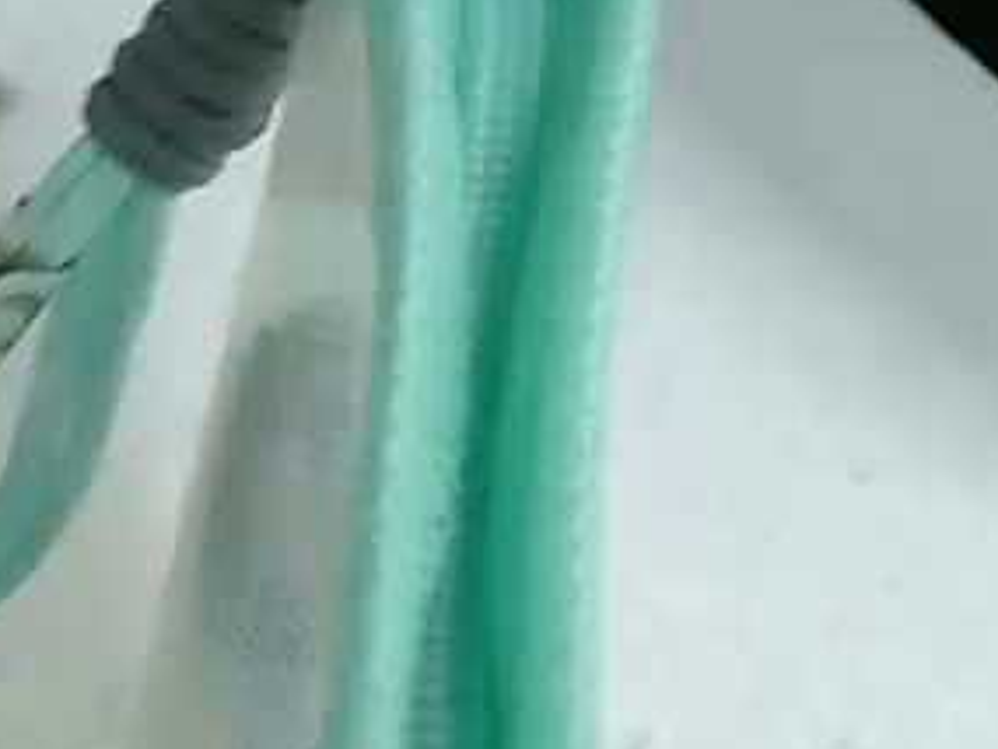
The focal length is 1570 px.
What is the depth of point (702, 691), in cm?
38.1
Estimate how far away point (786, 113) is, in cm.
49.5
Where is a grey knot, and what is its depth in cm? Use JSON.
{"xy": [183, 99], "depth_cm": 14.9}
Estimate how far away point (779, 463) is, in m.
0.426
